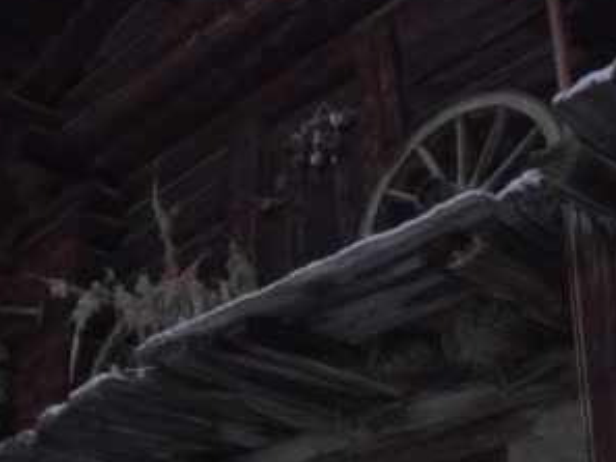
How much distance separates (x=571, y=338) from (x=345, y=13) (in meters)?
3.38

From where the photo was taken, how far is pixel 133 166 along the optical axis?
28.0ft

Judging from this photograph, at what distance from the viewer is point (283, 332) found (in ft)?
13.8

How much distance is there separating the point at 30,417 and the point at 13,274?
1.62m

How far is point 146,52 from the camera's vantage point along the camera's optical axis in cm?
846

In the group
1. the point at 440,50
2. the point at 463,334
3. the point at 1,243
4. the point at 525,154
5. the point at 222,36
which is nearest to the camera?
the point at 463,334

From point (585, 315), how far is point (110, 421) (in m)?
2.73

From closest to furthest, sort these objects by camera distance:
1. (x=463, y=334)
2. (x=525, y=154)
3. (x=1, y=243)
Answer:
(x=463, y=334), (x=525, y=154), (x=1, y=243)

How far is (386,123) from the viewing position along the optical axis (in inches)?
238

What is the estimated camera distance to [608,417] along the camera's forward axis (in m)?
3.25

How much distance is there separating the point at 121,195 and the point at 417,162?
3766 millimetres

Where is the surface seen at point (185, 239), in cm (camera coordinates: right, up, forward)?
(-91, -6, 771)

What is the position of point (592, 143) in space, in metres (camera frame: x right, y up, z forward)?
(0.85, 0.26, 3.08)

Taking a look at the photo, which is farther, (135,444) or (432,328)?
(135,444)

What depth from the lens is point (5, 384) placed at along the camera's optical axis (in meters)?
8.82

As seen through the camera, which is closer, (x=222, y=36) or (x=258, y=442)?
(x=258, y=442)

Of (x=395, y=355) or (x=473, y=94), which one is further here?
(x=473, y=94)

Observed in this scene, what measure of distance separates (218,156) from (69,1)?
2.17 m

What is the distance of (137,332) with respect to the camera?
691 centimetres

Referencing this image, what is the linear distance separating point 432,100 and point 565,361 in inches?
90.5

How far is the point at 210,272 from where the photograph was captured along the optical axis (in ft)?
23.9

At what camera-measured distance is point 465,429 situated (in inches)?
177

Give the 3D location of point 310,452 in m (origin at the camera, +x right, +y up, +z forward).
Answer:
(0.01, -1.13, 5.26)
